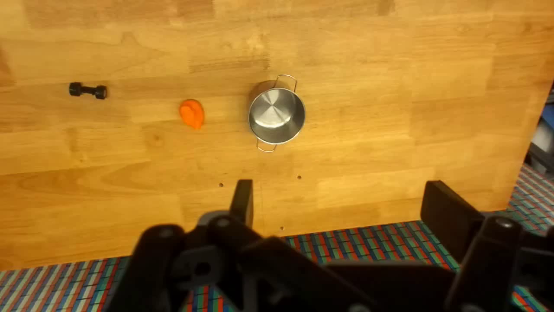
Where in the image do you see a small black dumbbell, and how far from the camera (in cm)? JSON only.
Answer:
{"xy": [87, 90], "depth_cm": 51.0}

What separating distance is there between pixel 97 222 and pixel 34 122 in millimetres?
223

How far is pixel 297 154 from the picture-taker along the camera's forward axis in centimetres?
62.9

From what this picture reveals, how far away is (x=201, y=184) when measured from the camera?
63.0cm

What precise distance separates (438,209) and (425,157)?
58.5 cm

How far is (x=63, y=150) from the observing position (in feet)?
1.843

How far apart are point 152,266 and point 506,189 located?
0.880 meters

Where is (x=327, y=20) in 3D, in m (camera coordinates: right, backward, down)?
(0.082, -0.522, -0.226)

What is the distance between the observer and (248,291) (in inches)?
3.82

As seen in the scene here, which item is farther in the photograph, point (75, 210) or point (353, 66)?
point (75, 210)

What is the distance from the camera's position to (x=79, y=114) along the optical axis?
0.537 m

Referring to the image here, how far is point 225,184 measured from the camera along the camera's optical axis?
0.638m

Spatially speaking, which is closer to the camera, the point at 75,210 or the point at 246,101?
the point at 246,101

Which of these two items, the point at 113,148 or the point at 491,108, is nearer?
the point at 113,148

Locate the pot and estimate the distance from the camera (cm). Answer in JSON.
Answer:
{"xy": [277, 116], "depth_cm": 58.1}

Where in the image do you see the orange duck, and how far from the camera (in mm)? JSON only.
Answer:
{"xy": [192, 114], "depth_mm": 522}

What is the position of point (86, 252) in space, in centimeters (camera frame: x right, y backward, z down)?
(-40.3, -66.9, 20.0)

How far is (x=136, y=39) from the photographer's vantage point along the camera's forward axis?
0.497m

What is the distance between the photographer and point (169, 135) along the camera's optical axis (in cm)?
57.4

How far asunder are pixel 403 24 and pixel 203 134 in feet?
1.307
